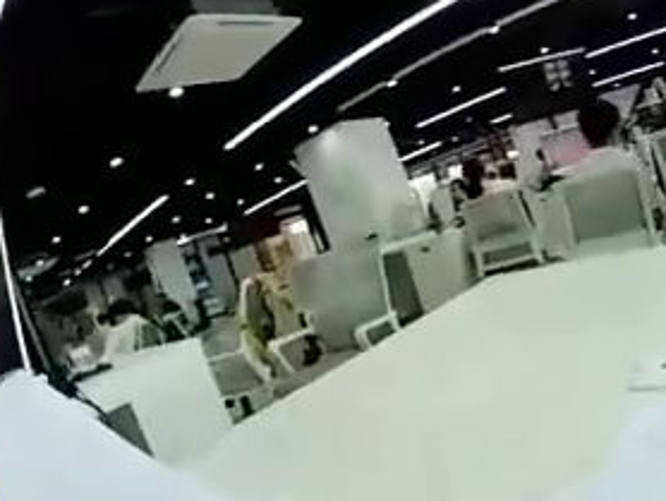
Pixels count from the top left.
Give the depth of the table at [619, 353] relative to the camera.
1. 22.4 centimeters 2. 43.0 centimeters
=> 2.
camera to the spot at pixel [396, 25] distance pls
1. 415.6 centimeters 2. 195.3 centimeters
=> 1.
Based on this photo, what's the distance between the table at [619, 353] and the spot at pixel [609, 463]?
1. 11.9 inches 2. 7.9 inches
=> 2.
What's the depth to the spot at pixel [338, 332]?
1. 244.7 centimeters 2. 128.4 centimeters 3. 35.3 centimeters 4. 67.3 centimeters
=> 1.
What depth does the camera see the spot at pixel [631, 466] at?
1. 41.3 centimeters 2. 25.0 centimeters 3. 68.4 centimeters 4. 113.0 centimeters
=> 2.
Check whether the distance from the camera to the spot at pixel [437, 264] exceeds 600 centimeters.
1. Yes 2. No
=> 2.
